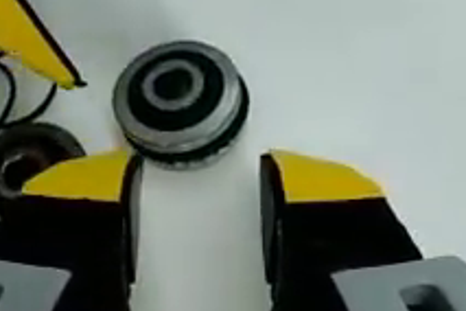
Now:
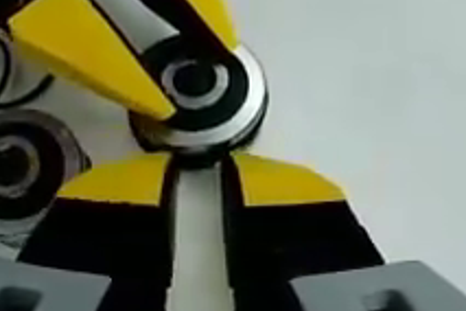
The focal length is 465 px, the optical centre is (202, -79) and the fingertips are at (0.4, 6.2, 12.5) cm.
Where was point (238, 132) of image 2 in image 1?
[213, 131]
